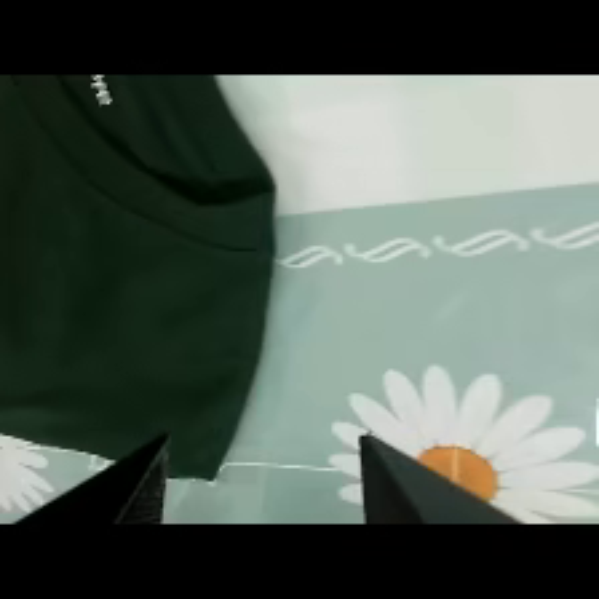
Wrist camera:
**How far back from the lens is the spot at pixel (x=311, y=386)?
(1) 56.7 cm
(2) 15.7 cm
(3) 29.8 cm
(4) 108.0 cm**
3

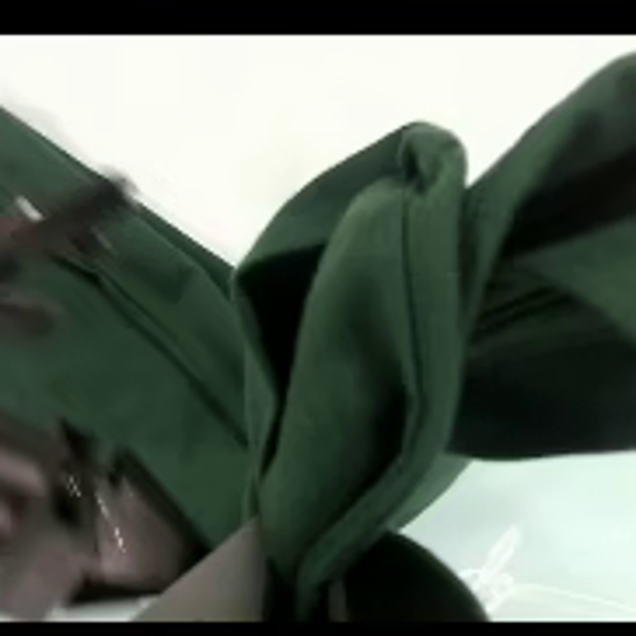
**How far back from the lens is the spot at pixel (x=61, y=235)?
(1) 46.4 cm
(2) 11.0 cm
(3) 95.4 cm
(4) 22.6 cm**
1

